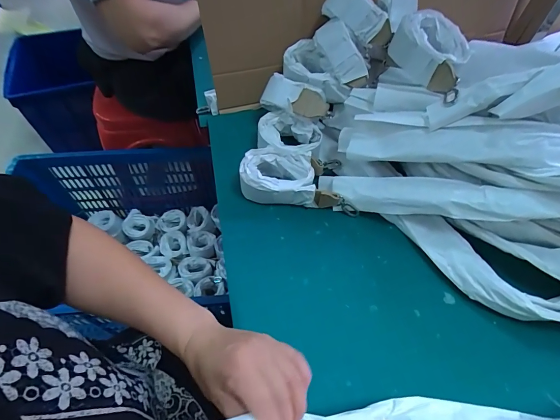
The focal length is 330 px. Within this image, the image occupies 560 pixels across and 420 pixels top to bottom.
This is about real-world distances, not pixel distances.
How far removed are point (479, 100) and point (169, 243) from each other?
105.4cm

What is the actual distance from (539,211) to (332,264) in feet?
0.825

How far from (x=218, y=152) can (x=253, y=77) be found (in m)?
0.153

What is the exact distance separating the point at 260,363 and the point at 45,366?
0.477 feet

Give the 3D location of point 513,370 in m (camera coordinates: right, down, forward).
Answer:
(0.269, 0.185, 0.374)

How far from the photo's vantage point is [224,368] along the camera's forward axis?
26.3 centimetres

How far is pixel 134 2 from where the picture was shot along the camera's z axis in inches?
22.95

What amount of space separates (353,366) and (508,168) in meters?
0.297

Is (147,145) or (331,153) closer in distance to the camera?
(331,153)

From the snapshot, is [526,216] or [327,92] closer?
[526,216]

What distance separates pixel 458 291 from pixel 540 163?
0.180 m

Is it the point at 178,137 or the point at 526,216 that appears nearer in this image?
the point at 526,216

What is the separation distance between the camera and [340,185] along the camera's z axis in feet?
1.565

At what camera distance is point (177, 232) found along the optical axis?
117.9 cm

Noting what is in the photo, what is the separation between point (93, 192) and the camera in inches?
44.35

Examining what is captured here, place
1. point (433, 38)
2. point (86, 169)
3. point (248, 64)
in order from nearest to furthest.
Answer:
point (433, 38) < point (248, 64) < point (86, 169)

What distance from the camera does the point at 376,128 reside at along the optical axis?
17.56 inches

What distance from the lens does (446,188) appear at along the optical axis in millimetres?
418

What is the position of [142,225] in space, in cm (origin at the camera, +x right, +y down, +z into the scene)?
(-49.3, 5.6, 116.6)

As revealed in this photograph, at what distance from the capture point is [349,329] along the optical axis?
39.6 centimetres

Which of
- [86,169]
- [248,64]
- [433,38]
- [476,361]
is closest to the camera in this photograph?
[476,361]

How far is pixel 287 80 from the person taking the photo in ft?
1.678

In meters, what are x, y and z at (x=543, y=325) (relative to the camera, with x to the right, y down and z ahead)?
(0.321, 0.141, 0.396)
